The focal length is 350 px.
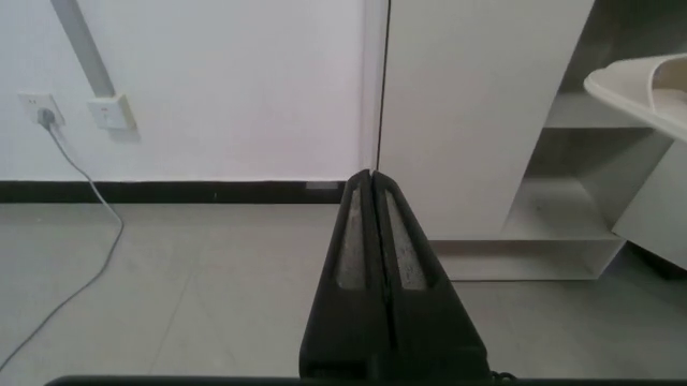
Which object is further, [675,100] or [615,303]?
[615,303]

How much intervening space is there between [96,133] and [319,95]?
0.449 metres

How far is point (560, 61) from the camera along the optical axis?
15.22 inches

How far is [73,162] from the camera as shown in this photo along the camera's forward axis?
72.8cm

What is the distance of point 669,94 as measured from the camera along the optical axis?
274 millimetres

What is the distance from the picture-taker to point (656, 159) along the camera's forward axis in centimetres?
47.9

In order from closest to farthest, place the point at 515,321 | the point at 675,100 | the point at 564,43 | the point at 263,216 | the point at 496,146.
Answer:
the point at 675,100
the point at 564,43
the point at 496,146
the point at 515,321
the point at 263,216

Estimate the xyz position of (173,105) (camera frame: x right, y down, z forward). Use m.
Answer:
(-0.311, -0.174, 0.657)

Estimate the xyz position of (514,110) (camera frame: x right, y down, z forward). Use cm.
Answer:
(21.4, -10.6, 42.3)

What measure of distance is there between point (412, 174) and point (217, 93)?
1.302ft

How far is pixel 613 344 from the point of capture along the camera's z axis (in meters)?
0.554

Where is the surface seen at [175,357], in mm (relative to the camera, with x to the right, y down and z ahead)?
(-249, 244, 533)

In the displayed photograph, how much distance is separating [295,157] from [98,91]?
37.2 centimetres

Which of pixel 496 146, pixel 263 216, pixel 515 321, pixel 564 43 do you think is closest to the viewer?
pixel 564 43

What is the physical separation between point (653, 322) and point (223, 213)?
0.827 m

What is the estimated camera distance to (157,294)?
617 millimetres

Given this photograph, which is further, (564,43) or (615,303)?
(615,303)

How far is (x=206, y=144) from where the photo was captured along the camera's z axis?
0.706 m

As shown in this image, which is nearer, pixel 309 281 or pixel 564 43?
pixel 564 43

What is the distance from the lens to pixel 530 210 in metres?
0.603

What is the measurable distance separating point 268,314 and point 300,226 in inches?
8.23

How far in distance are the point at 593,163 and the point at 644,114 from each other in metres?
0.395

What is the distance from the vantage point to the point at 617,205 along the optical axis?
21.71 inches
